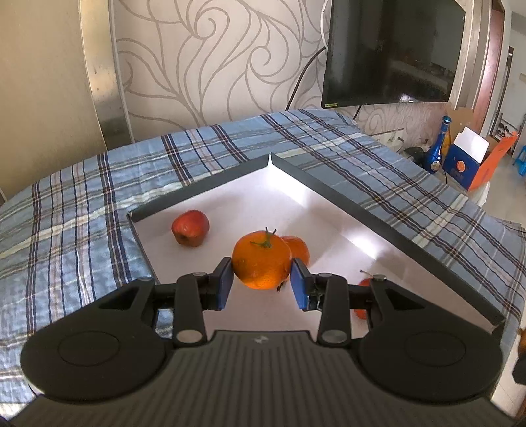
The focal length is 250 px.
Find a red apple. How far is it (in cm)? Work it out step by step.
Position in the image: (190, 228)
Endpoints: (174, 237), (208, 220)
Span in the image = √((208 - 174)² + (237 - 220)²) = 38 px
True span ≈ 3.5 cm
Depth = focal length · true span / span in the image = 250 · 3.5 / 38 = 23.0 cm
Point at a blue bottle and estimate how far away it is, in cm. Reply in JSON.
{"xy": [439, 147], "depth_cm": 95.5}
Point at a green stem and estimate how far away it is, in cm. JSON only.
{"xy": [267, 241], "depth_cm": 14.1}
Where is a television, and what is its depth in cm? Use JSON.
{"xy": [388, 53], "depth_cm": 55.3}
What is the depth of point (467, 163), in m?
0.924
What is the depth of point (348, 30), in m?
0.452
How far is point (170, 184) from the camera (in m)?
0.302
